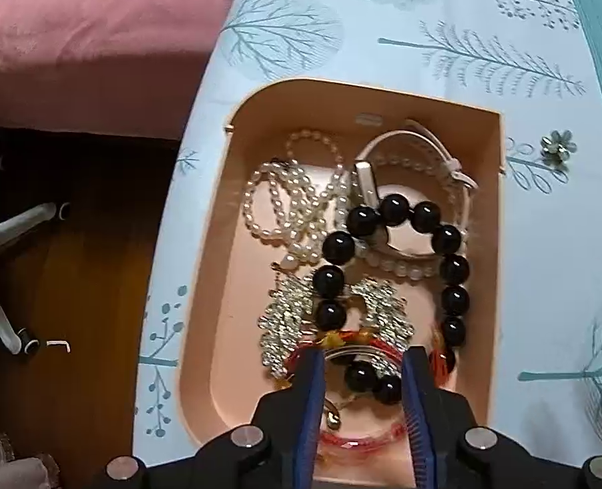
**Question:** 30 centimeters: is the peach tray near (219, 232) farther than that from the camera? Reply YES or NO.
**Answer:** NO

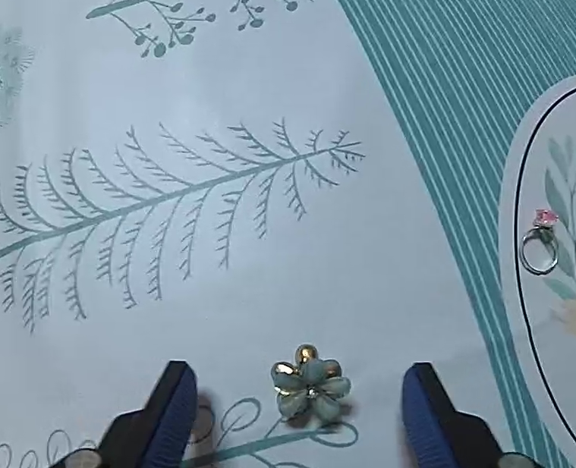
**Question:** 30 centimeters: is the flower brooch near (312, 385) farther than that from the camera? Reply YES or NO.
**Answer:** NO

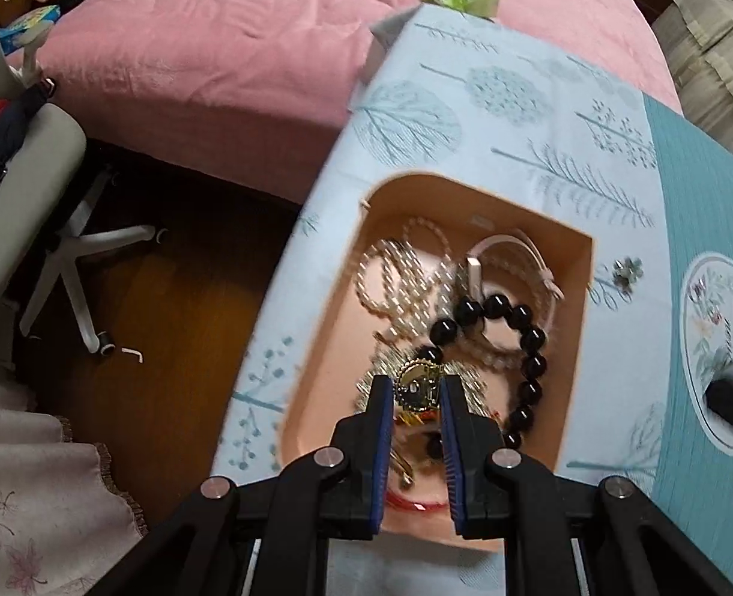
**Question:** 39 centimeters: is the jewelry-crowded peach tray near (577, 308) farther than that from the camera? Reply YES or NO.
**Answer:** NO

